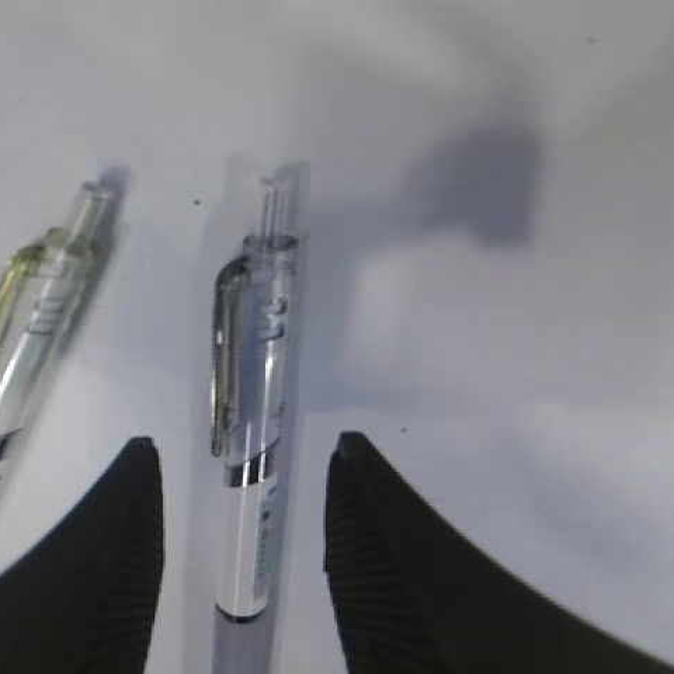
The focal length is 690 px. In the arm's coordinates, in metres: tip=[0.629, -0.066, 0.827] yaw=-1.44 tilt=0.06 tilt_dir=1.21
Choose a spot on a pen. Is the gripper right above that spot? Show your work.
Pen: pixel (253, 308)
Going straight down, the gripper lands at: (241, 398)
Error right in the image ≈ 0.002 m
Error up in the image ≈ 0.019 m
Image right, in the arm's axes = (cos(yaw), sin(yaw)) = (cos(-1.44), sin(-1.44)) = (0.130, -0.991)
Image up, in the arm's axes = (-sin(yaw), cos(yaw)) = (0.991, 0.130)
Move = error right × image right + error up × image up = 0.002 × (0.130, -0.991) + 0.019 × (0.991, 0.130) = (0.019, 0.000) m
Target = tip + move = (0.629, -0.066) + (0.019, 0.000) = (0.648, -0.066) m
Length of the move = √(0.019² + 0.000²) = 0.019 m
Lined up (within 0.02 m)? 0.019 < 0.02, so yes
